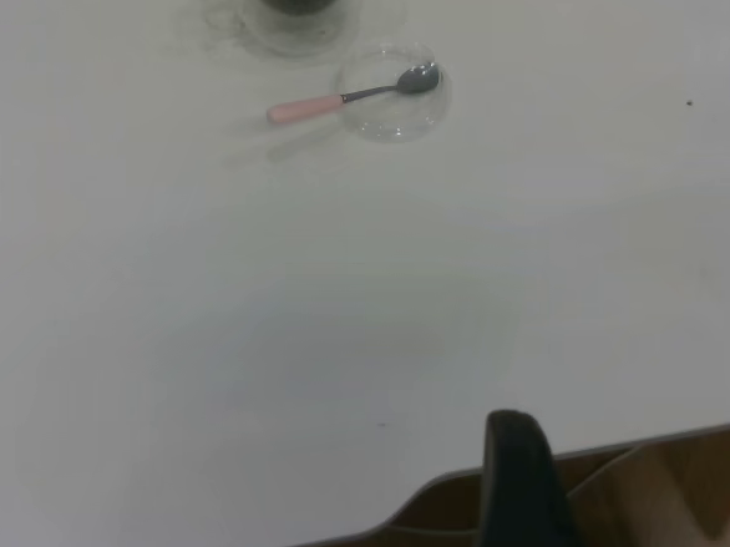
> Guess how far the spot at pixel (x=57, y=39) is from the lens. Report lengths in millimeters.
604 millimeters
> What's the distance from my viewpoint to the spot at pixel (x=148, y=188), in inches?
21.4 inches
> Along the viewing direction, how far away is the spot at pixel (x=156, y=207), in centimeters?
53.6 centimeters
